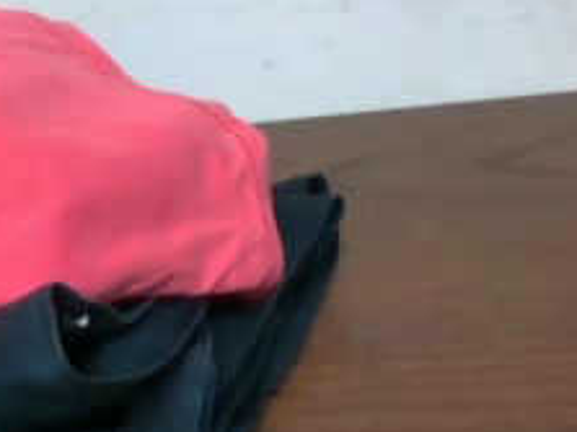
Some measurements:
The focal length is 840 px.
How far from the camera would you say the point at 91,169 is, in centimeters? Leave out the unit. 32.4
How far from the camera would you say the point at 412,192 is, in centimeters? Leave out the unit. 50.9
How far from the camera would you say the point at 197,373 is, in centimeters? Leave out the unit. 31.7
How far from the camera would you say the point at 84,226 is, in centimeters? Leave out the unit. 31.3
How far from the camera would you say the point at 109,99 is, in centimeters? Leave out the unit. 37.2
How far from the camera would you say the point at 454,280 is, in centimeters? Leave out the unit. 42.6
